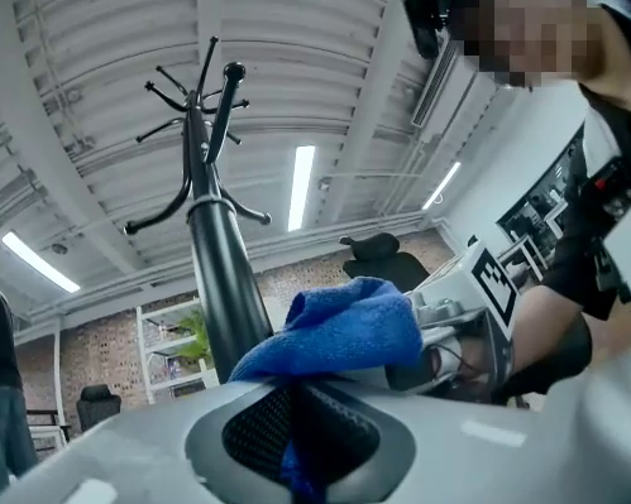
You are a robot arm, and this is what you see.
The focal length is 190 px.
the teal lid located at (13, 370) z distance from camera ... Not in frame.
